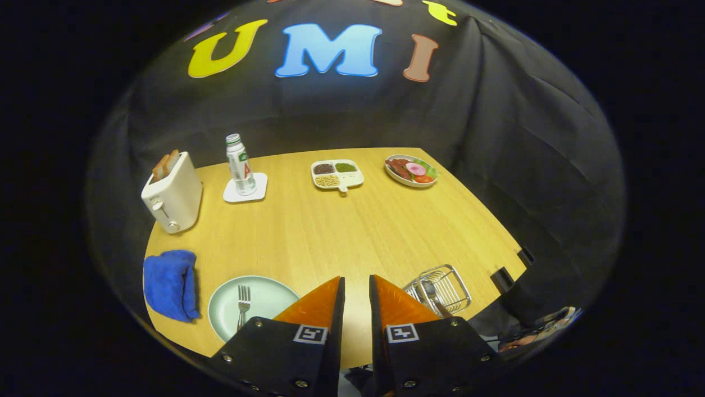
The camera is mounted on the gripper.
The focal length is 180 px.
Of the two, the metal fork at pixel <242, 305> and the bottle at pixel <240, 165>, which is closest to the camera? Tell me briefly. The metal fork, it seems.
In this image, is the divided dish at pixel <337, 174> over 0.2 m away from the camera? Yep.
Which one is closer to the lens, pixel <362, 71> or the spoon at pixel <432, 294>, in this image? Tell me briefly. The closer one is the spoon at pixel <432, 294>.
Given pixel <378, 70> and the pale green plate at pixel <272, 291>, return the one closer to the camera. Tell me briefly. Pretty sure it's the pale green plate at pixel <272, 291>.
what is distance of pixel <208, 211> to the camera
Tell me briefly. Looks like 0.398 m.
